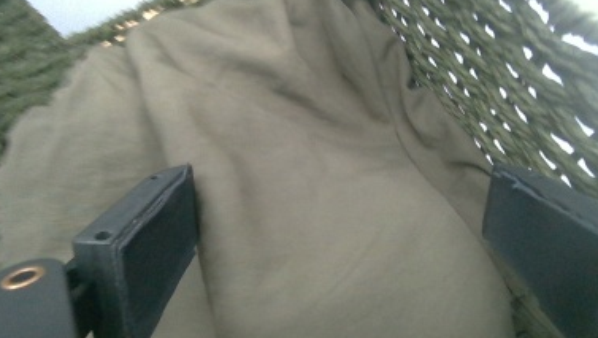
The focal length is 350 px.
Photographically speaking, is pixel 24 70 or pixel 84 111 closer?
pixel 84 111

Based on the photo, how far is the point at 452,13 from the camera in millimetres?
127

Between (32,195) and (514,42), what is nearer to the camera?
(514,42)

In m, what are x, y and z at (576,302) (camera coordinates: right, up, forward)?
(0.054, -0.026, 0.066)

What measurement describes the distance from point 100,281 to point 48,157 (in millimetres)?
112

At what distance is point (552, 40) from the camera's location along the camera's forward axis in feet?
0.301

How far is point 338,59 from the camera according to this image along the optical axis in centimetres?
17.4

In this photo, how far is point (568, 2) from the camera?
8.5 centimetres

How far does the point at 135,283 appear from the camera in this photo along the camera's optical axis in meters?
0.066

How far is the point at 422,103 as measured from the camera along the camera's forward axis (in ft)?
0.551

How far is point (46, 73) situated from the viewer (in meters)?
0.200

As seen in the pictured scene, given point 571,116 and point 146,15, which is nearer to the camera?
point 571,116

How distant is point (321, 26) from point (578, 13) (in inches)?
4.46

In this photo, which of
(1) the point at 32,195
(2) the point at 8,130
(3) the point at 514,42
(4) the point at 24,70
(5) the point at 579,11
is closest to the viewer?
(5) the point at 579,11

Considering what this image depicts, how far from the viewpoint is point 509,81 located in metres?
0.114

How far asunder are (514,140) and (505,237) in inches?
2.11

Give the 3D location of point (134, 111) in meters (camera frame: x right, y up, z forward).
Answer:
(-0.072, 0.025, 0.149)

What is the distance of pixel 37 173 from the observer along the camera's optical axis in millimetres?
146

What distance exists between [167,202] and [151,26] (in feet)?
0.440

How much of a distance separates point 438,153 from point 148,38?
5.97 inches

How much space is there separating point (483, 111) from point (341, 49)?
0.073 metres

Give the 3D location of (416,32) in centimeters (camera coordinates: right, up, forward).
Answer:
(5.5, 6.4, 15.9)

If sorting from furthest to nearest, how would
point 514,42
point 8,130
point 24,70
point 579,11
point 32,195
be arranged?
point 8,130, point 24,70, point 32,195, point 514,42, point 579,11
